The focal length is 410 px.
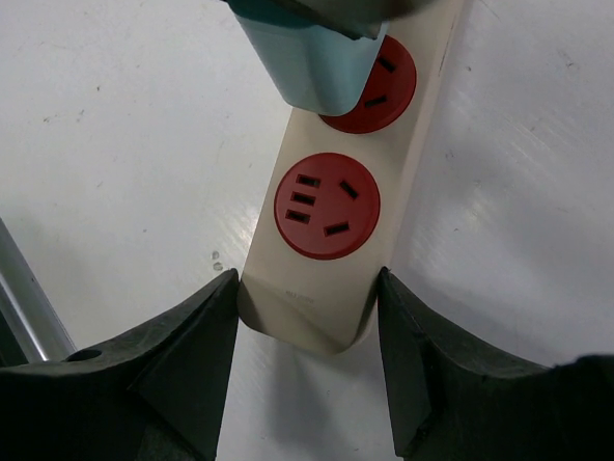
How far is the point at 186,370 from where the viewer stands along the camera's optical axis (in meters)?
0.09

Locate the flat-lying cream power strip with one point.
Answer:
[296, 303]

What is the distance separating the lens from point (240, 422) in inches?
6.66

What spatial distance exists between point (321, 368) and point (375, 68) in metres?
0.11

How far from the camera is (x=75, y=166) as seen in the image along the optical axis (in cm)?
21.5

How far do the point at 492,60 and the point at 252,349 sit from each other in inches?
5.93

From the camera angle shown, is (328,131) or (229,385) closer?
(328,131)

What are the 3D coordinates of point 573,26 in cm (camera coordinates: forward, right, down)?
(14.7, 10.0, -7.6)

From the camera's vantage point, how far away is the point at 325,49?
9.4 cm

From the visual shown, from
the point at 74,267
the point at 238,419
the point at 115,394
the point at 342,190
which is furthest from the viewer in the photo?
the point at 74,267

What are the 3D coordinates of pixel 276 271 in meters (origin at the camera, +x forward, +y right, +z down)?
(0.138, -0.010, 0.014)

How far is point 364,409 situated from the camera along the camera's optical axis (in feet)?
0.51

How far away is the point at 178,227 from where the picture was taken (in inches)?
7.50

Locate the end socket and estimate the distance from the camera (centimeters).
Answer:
[328, 206], 13.3 centimeters

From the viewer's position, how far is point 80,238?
20.8 centimetres

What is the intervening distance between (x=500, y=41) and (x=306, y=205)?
0.10 metres

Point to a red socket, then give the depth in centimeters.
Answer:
(382, 88), 13.3 centimeters

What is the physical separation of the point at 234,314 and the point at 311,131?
0.220ft

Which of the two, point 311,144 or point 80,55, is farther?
point 80,55

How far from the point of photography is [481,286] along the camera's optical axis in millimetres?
146
